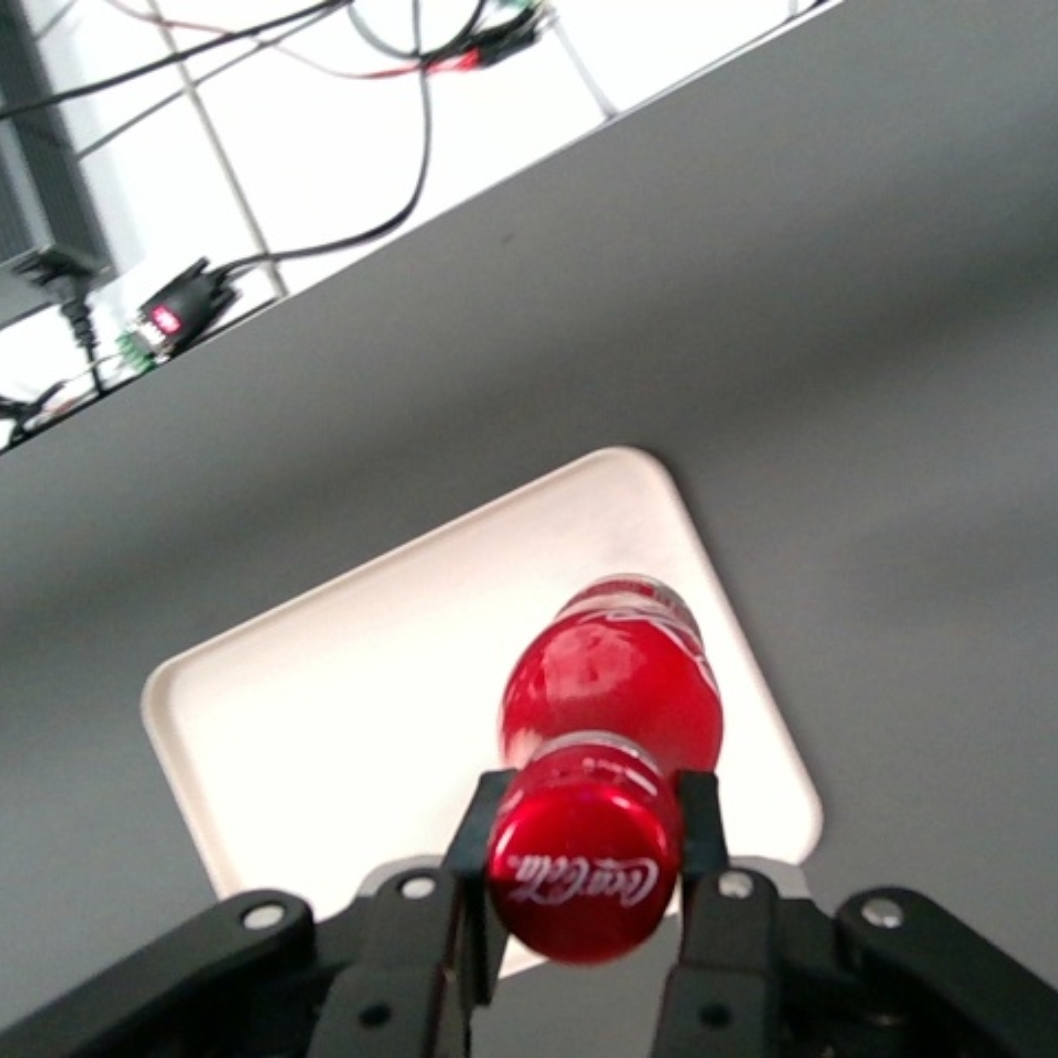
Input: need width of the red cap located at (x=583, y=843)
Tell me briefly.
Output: 2.7 cm, roughly.
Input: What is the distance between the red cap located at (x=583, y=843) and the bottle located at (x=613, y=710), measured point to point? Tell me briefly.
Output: Somewhere around 4.7 cm.
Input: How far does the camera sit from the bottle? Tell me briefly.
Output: About 16.7 cm from the camera.
